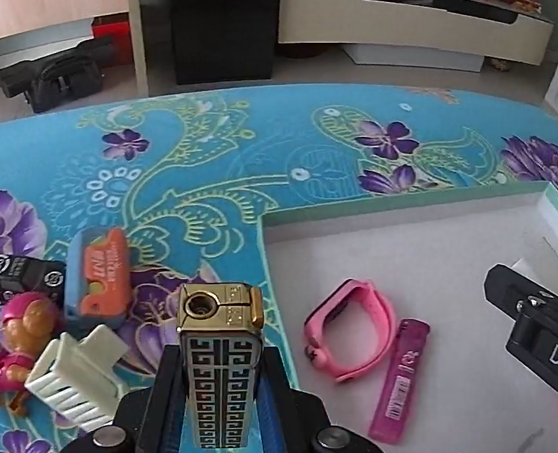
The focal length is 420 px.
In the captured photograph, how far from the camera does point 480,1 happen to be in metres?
1.336

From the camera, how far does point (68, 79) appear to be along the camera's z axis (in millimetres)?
1037

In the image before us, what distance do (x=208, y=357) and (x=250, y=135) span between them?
301 millimetres

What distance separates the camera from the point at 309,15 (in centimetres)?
122.5

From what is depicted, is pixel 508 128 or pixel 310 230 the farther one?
pixel 508 128

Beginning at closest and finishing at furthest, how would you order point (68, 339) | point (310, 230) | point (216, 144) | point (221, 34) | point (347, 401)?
point (68, 339) < point (347, 401) < point (310, 230) < point (216, 144) < point (221, 34)

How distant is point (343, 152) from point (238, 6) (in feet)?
3.202

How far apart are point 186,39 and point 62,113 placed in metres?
0.893

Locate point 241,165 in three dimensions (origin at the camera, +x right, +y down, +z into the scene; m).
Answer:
(-0.031, -0.051, 0.346)

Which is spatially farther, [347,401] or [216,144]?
[216,144]

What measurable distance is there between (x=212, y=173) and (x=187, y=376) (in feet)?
0.827

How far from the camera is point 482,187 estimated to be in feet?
1.063

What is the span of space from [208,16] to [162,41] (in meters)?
0.287

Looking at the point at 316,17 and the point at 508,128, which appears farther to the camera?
the point at 316,17

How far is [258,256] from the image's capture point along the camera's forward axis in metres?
0.291

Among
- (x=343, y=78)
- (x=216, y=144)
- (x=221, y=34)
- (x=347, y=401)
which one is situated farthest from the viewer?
(x=343, y=78)

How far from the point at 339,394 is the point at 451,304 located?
0.107 metres

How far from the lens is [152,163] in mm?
338

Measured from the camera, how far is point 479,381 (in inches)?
9.20

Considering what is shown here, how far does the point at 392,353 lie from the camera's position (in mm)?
238

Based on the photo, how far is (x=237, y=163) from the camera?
34.7cm

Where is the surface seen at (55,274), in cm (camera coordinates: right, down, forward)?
(-14.5, 3.1, 24.2)

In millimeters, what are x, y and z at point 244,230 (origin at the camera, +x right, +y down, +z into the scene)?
(-26, 3, 306)
